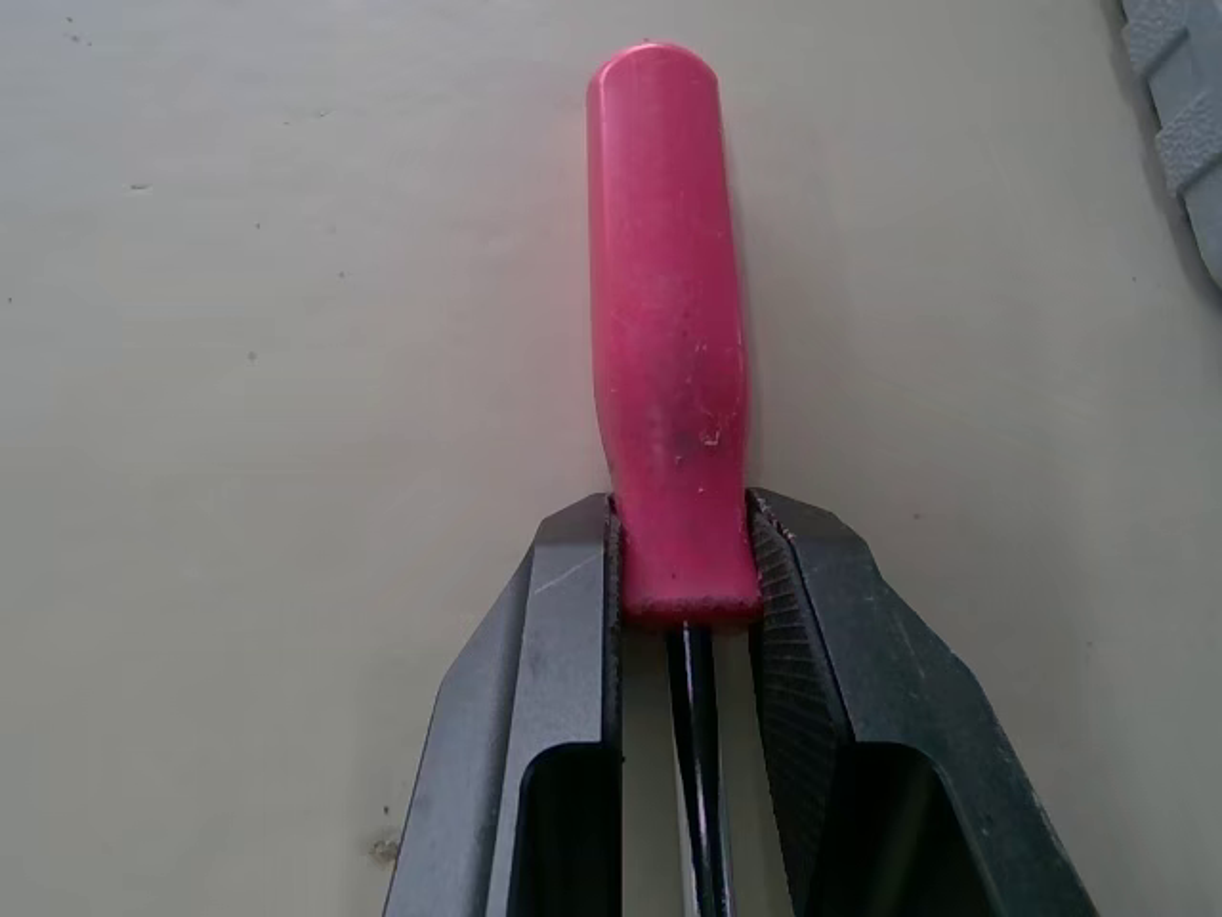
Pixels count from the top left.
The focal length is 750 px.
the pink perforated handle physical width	1.9 cm
